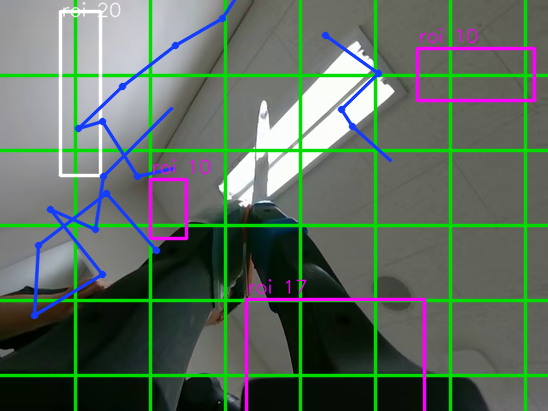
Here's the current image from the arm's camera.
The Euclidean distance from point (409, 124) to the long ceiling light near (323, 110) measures 0.4m.
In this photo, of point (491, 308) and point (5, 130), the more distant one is point (491, 308).
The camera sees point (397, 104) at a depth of 1.4m.
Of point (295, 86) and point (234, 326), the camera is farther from point (234, 326).
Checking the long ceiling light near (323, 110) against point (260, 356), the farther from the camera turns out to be point (260, 356).
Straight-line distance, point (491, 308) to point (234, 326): 1.8m.
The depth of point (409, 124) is 1.4m.
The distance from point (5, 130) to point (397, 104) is 1.6m.
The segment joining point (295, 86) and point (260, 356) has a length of 2.1m.
